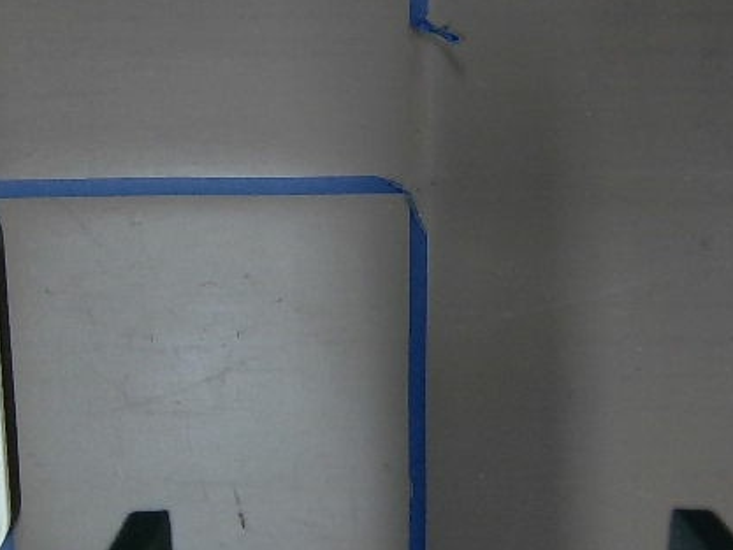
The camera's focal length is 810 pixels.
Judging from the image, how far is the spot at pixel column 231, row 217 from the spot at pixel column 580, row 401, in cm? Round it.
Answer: Roughly 23 centimeters
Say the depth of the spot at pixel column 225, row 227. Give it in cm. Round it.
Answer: Roughly 45 centimeters
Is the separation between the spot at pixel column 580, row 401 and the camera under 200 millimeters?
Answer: No
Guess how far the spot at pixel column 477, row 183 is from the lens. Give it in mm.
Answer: Roughly 449 millimeters
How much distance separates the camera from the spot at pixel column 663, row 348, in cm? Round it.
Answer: Roughly 47 centimeters
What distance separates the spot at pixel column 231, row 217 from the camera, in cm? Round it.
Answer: Roughly 45 centimeters
